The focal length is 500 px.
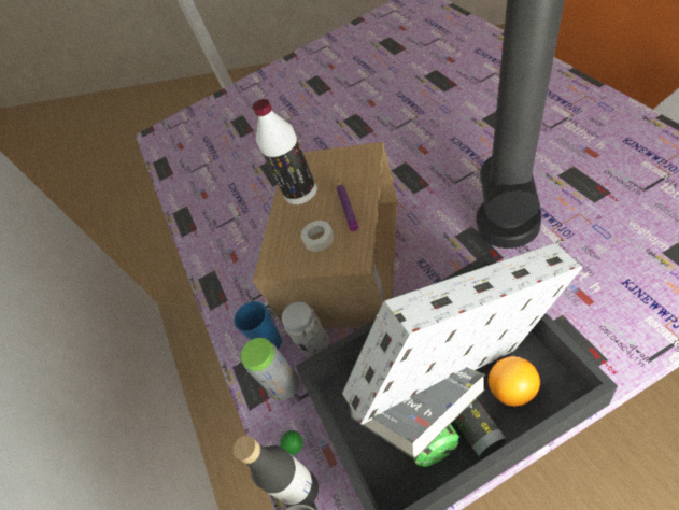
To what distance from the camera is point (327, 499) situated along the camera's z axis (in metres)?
0.788

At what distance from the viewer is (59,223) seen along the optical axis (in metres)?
1.598

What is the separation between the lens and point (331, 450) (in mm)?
834

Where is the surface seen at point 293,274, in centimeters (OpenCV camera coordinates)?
(-7.9, 3.4, 85.2)

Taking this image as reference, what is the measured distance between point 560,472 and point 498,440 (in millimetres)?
799

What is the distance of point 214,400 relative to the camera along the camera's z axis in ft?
5.815

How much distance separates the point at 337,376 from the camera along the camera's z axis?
2.984 ft

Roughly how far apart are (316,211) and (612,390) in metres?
0.559

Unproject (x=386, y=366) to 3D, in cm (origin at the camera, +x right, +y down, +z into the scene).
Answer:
(5.8, 13.5, 60.1)

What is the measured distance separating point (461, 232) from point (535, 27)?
461mm

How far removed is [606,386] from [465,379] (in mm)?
198

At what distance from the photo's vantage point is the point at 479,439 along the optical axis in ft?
2.420

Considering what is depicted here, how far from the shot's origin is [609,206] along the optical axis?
98.2 cm

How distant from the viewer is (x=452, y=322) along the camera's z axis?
1.929 feet
